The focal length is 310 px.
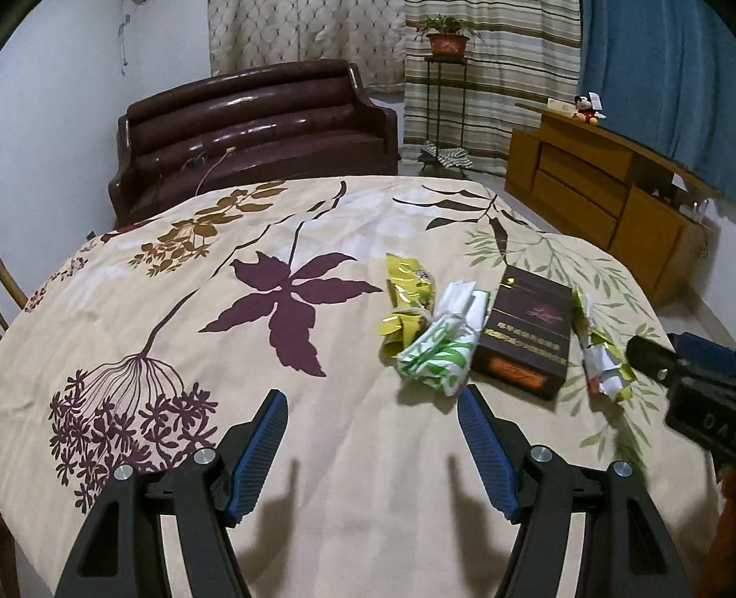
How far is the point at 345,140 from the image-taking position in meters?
1.83

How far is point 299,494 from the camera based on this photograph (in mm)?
115

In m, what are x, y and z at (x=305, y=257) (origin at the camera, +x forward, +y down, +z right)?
(0.256, -0.036, -0.054)

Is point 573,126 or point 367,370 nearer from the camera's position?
point 367,370

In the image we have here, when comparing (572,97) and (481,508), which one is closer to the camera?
(481,508)

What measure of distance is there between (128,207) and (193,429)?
1.83m

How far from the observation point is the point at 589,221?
1256 mm

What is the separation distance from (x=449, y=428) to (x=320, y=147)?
190.5 centimetres

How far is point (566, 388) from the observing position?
5.93 inches

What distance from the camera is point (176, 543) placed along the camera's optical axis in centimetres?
8.6

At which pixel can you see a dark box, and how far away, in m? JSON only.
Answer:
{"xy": [527, 336], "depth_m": 0.155}

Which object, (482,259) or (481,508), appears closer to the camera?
(481,508)

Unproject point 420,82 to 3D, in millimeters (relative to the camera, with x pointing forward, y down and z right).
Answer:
(1969, -1731, 406)

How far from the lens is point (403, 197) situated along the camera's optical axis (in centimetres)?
38.8

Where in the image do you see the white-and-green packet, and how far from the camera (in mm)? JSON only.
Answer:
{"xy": [440, 351], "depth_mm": 154}

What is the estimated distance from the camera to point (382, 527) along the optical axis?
0.10m

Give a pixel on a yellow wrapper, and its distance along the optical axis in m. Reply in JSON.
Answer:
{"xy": [408, 301], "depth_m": 0.186}

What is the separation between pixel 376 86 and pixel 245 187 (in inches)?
90.89

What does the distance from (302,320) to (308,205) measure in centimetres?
21.9

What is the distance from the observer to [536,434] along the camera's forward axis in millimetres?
131
